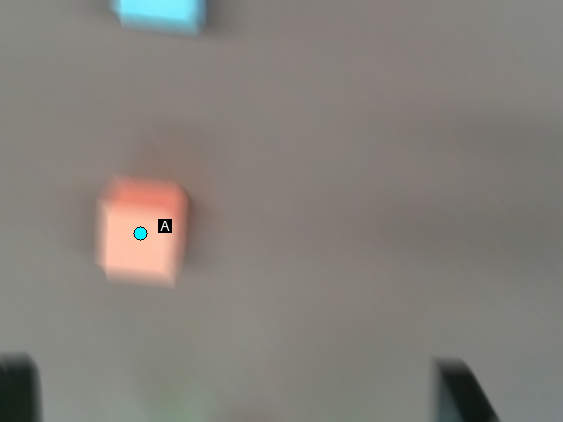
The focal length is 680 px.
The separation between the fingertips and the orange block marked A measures 43 cm.
